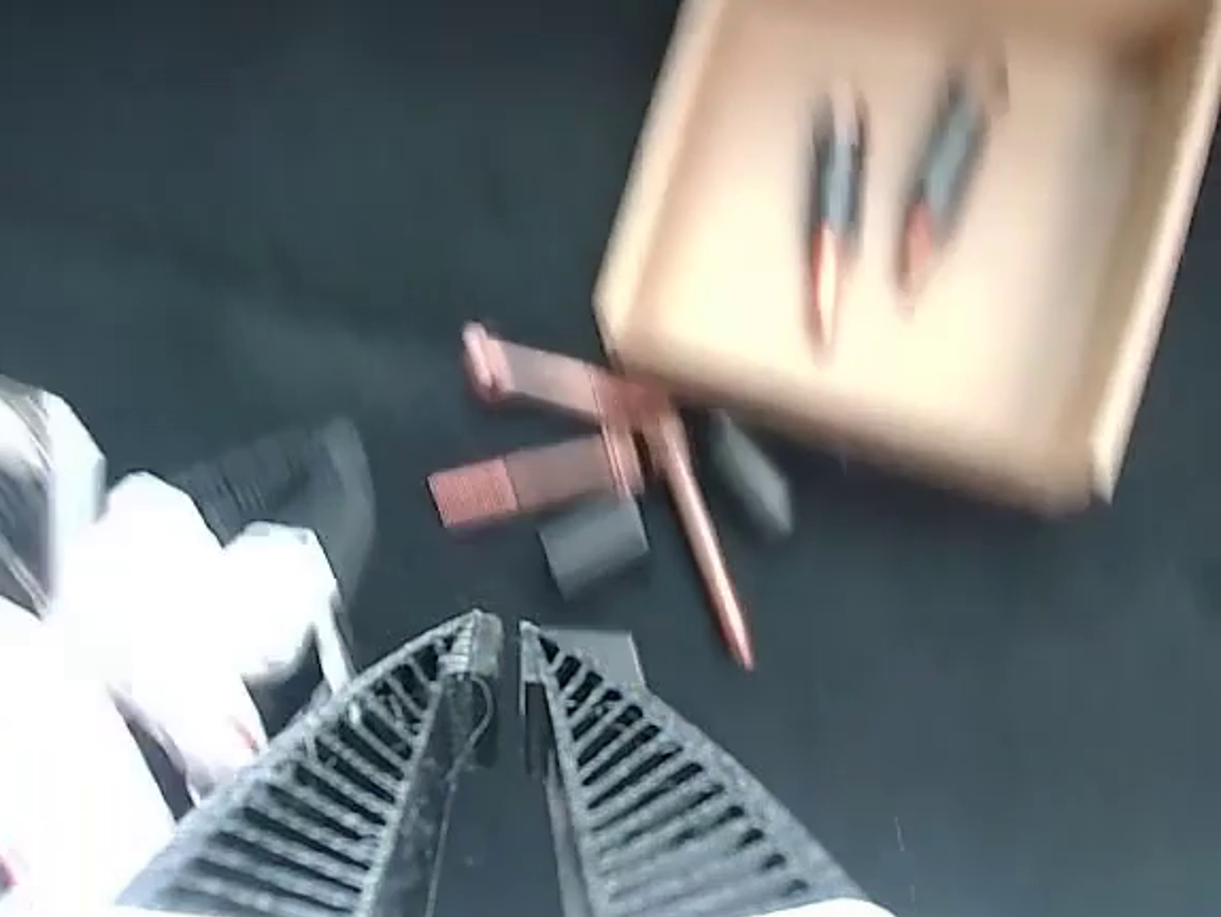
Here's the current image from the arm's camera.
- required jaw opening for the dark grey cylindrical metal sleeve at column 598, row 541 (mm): 35
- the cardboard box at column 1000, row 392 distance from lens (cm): 31
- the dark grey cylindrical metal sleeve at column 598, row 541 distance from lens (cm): 33
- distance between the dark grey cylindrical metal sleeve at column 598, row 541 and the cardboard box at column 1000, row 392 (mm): 137
